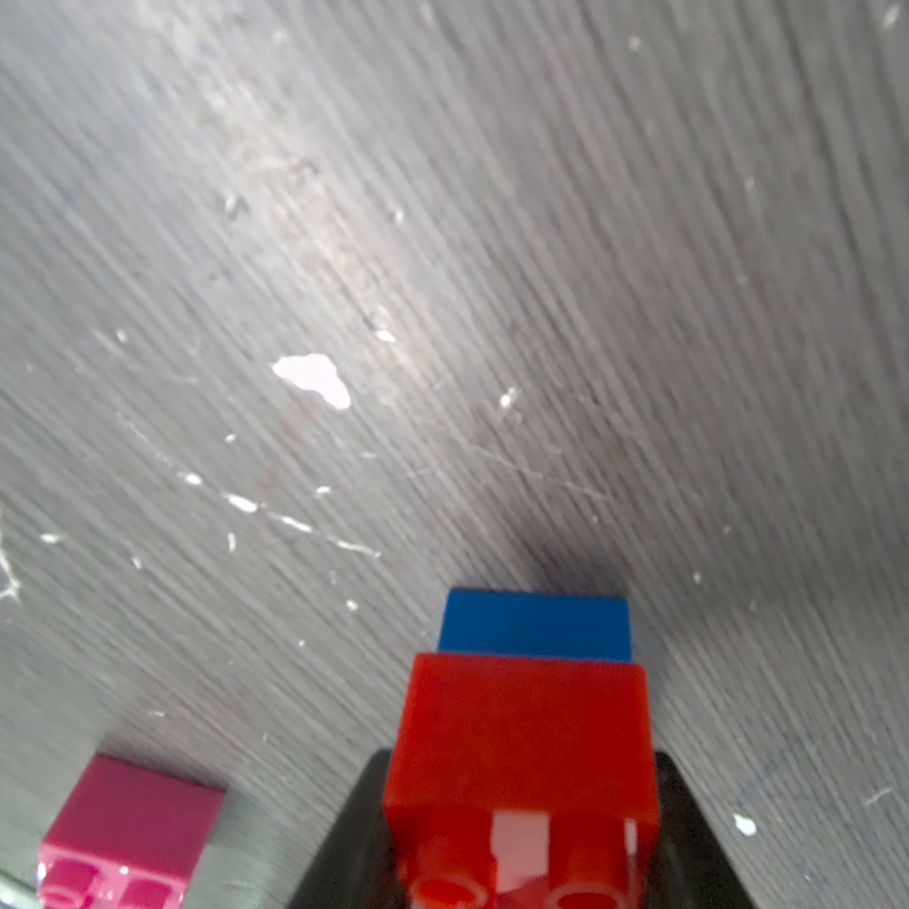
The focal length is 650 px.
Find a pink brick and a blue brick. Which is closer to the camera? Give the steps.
Pink brick: pixel (135, 817), depth: about 14.6 cm
Blue brick: pixel (534, 627), depth: about 10.5 cm
Depths: 10.5 < 14.6
Closer: blue brick
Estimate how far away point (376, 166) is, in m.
0.072
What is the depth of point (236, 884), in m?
0.182
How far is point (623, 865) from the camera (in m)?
0.077
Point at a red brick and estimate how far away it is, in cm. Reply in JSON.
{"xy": [523, 763], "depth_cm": 7.9}
